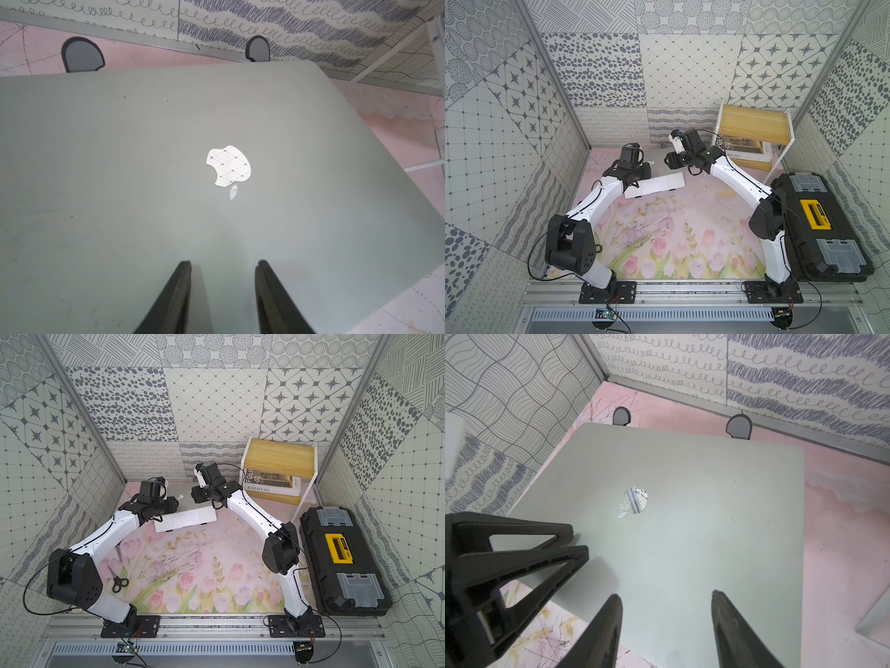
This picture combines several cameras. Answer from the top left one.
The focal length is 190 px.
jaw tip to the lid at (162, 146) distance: 3 inches
